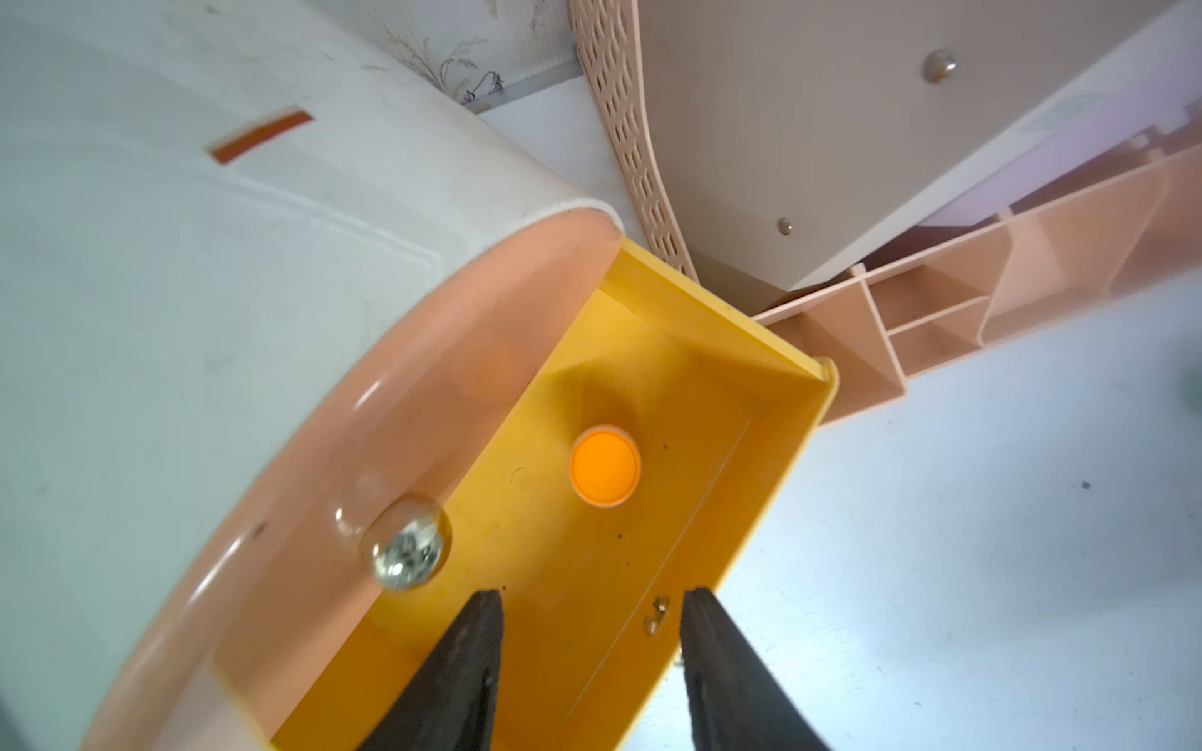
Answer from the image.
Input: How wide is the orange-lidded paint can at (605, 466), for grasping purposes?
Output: It measures about 3.2 centimeters.
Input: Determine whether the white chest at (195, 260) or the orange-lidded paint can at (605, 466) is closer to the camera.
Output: The white chest, by the look of it.
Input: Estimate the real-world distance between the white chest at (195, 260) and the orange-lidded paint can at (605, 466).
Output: Around 14.7 centimeters, point to point.
